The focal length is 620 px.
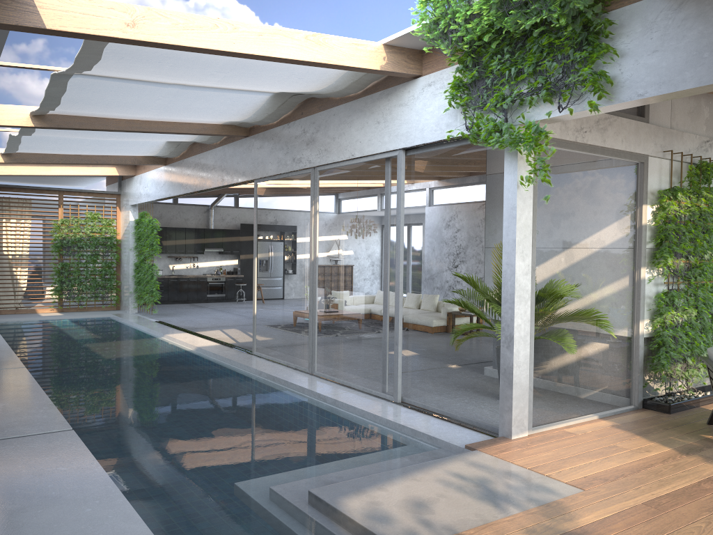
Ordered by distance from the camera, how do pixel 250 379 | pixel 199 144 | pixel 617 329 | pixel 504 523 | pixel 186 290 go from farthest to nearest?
pixel 186 290 > pixel 199 144 > pixel 250 379 > pixel 617 329 > pixel 504 523

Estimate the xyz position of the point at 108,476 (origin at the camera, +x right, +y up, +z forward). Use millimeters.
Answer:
(-1753, -1477, 4374)

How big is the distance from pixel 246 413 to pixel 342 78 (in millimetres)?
3753

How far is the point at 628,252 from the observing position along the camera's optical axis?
635 cm

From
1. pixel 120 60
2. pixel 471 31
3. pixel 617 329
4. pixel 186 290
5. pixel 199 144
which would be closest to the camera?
pixel 471 31

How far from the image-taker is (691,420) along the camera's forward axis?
19.8 ft

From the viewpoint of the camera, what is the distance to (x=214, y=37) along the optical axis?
5.07 m

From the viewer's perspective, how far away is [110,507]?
12.6 ft

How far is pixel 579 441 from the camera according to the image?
209 inches

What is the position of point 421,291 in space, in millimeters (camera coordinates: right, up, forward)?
(682, -252, 6467)

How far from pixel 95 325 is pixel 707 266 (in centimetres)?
1177

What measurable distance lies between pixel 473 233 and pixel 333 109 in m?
2.85

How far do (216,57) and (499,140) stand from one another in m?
2.77

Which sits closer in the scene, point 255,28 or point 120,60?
point 255,28

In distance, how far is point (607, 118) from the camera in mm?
5986

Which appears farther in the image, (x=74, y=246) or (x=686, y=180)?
(x=74, y=246)

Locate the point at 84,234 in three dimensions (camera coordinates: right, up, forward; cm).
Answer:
(-698, 85, 1585)

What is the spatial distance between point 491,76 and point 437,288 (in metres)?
2.11

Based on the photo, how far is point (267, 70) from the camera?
248 inches

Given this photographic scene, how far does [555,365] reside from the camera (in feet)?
18.8

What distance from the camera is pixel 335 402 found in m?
6.82

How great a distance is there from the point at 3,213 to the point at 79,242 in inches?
71.4

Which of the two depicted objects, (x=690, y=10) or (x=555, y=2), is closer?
(x=690, y=10)
